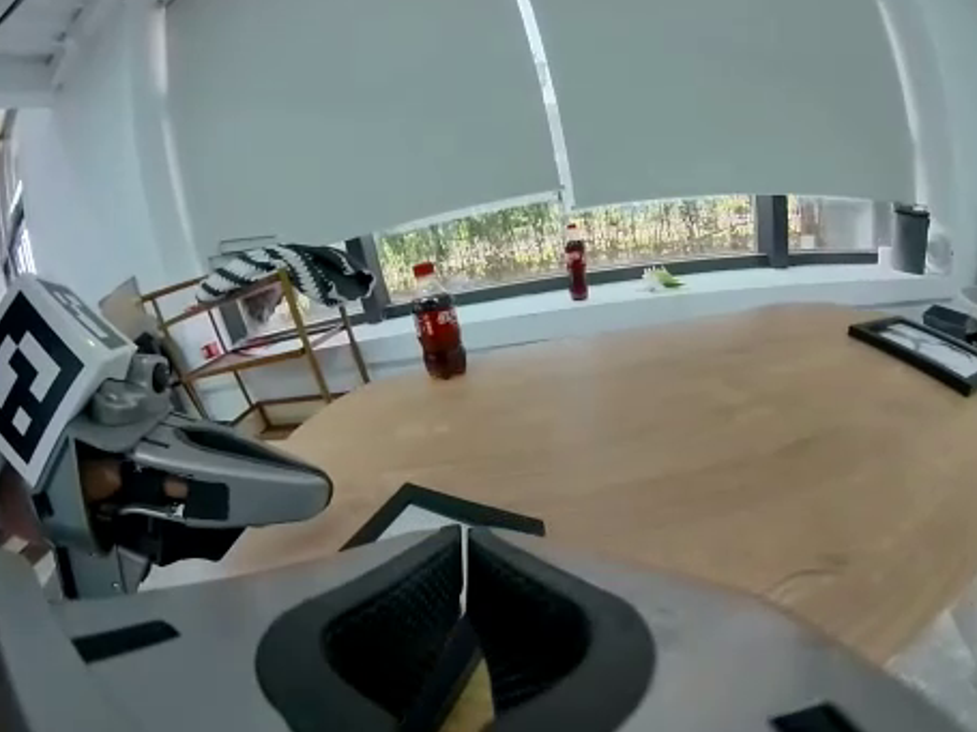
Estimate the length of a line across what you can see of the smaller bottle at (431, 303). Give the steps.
Physical span ~ 16.7 cm
Edges: (422, 262), (449, 377)
Span in the image = sqrt((449 - 422)**2 + (377 - 262)**2) = 118 px
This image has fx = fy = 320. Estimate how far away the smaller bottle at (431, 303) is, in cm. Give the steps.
Depth = focal length * physical span / span in the image = 320 * 16.7 / 118 = 45.3 cm
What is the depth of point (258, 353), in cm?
126.6
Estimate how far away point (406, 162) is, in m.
1.109
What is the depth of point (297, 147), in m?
1.148
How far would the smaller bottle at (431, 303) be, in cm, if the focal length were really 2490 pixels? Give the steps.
Depth = focal length * physical span / span in the image = 2490 * 16.7 / 118 = 352.4 cm
